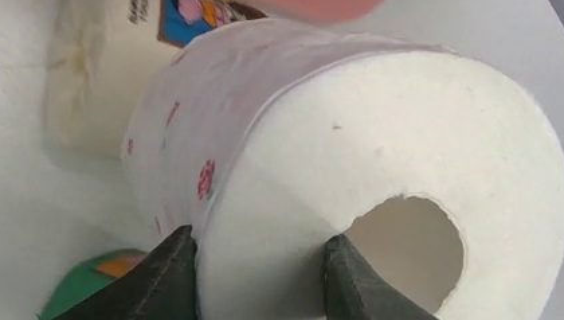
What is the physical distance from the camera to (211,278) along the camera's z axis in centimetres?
13.4

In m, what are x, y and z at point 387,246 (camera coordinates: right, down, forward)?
(0.031, 0.025, 0.168)

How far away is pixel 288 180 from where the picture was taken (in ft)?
0.44

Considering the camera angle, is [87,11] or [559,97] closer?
[87,11]

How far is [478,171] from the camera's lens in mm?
152

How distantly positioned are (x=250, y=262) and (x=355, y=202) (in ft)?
0.10

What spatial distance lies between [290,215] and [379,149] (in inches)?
1.06

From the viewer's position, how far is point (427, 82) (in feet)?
0.47

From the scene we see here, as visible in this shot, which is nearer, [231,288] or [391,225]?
[231,288]

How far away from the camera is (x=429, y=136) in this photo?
0.14 meters

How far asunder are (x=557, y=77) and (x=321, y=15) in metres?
0.39

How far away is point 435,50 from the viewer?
145 millimetres

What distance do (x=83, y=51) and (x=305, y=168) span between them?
0.24 metres

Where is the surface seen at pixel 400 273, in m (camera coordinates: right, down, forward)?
(0.034, 0.033, 0.167)

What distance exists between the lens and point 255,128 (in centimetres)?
13.0

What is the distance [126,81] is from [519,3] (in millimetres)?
516

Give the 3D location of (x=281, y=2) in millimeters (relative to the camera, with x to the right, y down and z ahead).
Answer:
(0, -121, 449)

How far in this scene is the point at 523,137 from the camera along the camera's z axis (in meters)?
0.15

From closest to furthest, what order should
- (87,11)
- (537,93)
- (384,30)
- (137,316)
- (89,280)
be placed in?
1. (137,316)
2. (87,11)
3. (89,280)
4. (384,30)
5. (537,93)

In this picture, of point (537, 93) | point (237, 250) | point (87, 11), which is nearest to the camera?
point (237, 250)

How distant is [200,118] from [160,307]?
0.261 ft

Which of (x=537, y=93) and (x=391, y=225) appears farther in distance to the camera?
(x=537, y=93)

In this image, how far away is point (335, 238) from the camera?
0.13 metres
